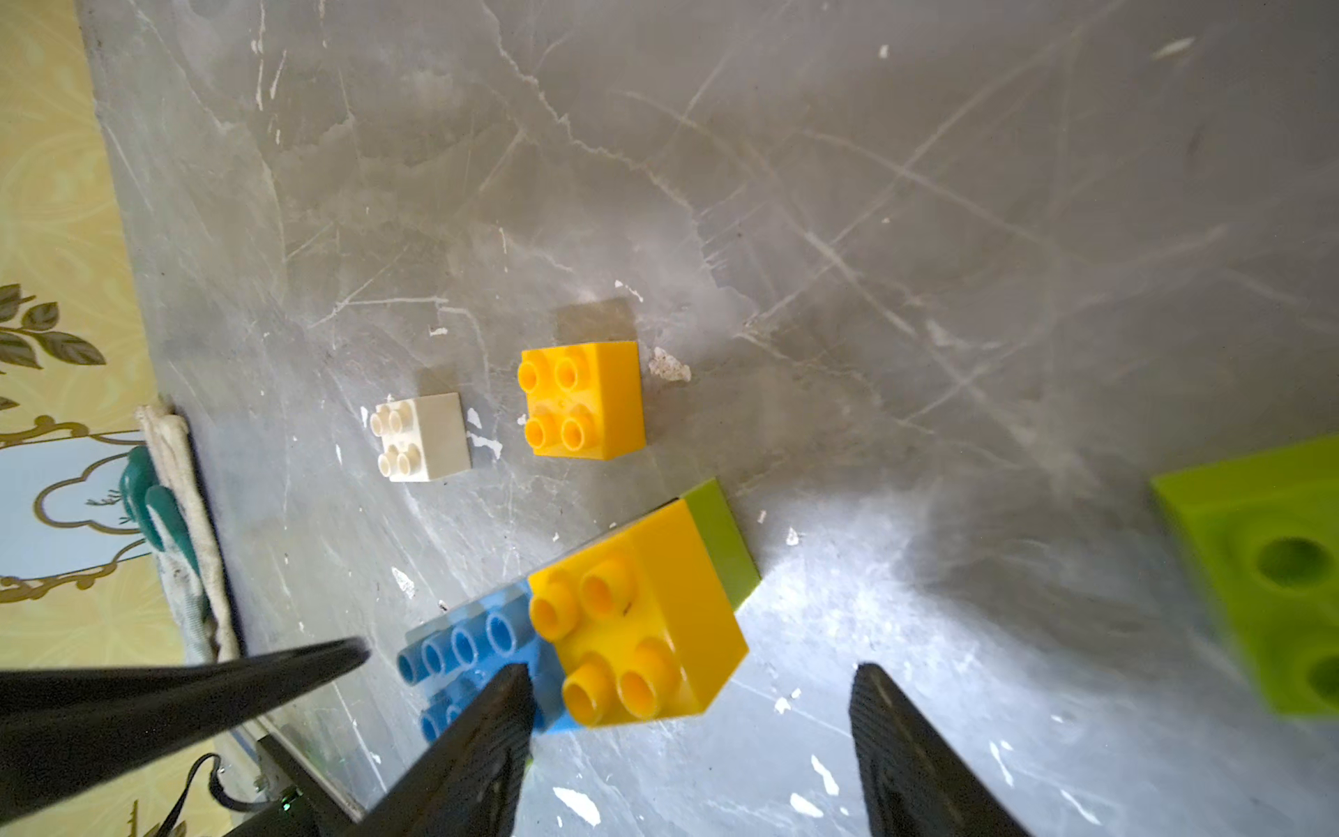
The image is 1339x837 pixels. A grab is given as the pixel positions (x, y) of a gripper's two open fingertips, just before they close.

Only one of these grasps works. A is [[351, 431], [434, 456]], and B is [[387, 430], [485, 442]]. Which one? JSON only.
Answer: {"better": "B", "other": "finger_hits_object"}

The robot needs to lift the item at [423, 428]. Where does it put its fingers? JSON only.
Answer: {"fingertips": [[404, 486], [448, 352]]}

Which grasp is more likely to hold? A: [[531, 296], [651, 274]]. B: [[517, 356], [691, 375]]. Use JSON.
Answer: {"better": "B", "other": "misses"}

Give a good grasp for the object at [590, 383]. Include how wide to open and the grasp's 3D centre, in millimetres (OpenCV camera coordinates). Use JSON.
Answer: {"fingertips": [[519, 416], [693, 365]], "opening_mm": 76, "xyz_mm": [-29, -8, 150]}

